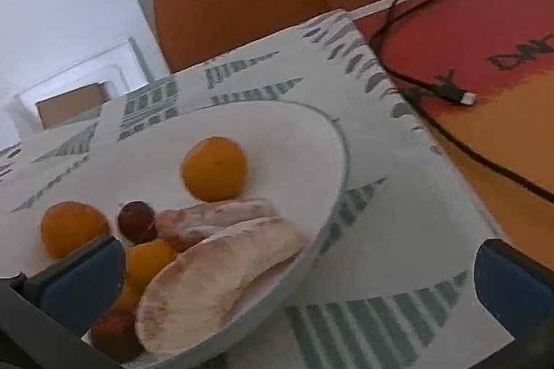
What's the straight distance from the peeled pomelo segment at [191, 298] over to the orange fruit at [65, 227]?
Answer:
about 101mm
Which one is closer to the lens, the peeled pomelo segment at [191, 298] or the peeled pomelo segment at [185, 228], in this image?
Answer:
the peeled pomelo segment at [191, 298]
